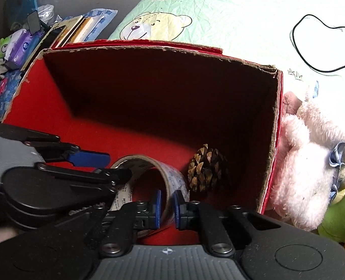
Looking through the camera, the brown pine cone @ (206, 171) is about 18.5 centimeters away.
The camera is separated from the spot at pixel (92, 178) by 14.3 centimeters.
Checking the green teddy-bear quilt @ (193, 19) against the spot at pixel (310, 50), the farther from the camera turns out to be the green teddy-bear quilt @ (193, 19).
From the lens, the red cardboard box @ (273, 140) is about 10.7 centimeters away.
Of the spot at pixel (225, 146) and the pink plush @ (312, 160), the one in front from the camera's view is the pink plush @ (312, 160).
